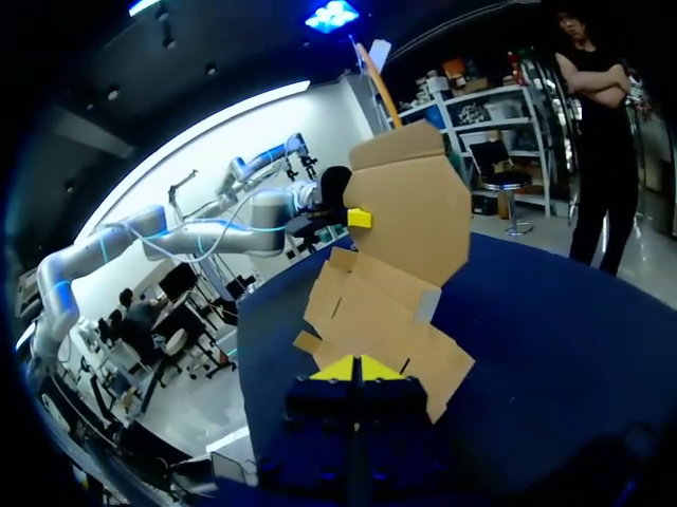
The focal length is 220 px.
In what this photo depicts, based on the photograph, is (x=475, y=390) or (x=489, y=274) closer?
(x=475, y=390)

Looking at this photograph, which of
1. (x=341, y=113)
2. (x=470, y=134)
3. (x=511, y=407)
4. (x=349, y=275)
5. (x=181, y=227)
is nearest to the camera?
(x=511, y=407)

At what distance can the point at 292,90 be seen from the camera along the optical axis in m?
2.313

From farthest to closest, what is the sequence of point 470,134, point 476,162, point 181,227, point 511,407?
point 470,134, point 476,162, point 181,227, point 511,407

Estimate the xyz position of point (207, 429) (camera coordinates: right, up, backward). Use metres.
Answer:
(-1.105, -1.197, -1.073)

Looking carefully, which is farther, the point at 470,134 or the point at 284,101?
the point at 284,101

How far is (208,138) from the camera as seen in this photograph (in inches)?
86.41

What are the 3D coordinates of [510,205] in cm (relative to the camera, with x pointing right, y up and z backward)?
(117.1, 49.4, -130.5)

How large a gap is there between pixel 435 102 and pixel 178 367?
450.8cm

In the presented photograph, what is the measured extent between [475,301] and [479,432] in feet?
0.769

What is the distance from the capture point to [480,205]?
2216 mm

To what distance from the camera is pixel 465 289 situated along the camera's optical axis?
1.280 feet

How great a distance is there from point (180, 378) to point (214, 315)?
121.6 centimetres

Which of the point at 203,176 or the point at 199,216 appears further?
the point at 203,176

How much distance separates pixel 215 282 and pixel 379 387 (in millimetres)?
1970

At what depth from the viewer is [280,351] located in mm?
446

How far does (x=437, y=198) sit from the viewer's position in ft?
0.696

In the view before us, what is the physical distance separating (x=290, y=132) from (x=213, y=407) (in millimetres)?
3472

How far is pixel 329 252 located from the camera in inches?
32.36

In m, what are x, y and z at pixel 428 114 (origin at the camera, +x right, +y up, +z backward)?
(0.993, 2.081, -2.277)

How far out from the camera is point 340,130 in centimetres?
302.3

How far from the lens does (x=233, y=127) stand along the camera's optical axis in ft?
7.568

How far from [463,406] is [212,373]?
219.7 cm
